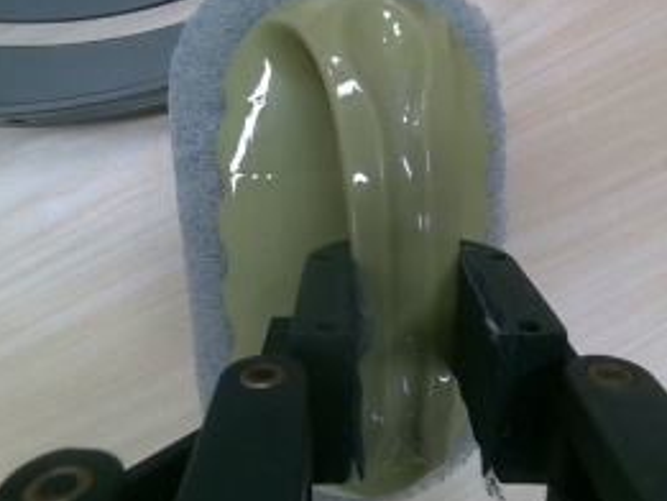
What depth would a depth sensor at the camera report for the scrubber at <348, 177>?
0.094 m
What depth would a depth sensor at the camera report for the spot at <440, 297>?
0.100 m
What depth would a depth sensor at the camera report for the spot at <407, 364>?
0.101 m
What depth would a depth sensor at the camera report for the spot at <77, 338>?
0.208 m
